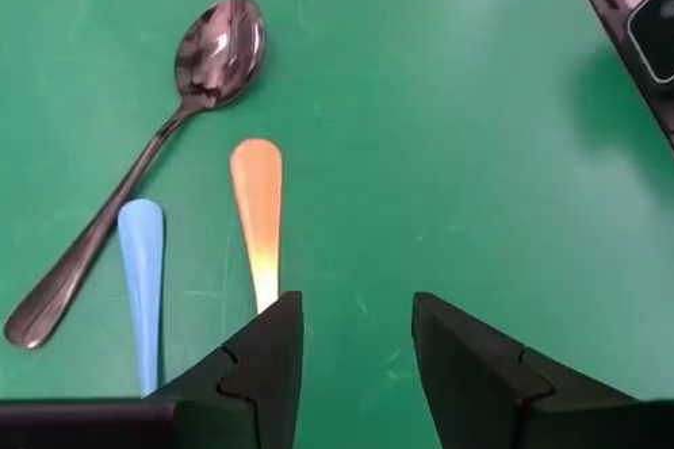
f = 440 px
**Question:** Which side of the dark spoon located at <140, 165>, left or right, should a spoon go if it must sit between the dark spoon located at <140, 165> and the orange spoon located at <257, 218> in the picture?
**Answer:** right

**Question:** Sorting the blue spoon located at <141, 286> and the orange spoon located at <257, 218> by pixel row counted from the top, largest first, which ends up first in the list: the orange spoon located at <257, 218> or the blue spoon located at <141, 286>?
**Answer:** the blue spoon

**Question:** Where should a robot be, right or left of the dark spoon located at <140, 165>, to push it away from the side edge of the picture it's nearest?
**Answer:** left

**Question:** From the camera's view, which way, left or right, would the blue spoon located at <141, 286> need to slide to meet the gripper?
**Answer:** right

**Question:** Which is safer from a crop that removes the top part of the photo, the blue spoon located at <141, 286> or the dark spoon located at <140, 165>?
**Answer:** the blue spoon

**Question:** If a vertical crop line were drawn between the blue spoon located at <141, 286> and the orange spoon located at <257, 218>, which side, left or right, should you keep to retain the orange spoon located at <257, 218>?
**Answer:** right

